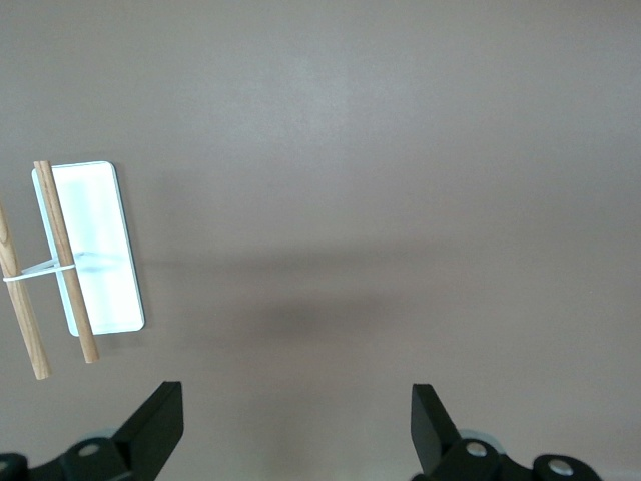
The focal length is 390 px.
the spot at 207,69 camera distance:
48.9 centimeters
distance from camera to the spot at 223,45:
48.4 centimeters
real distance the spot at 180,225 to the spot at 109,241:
9.9 centimeters
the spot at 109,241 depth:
52.6 centimeters
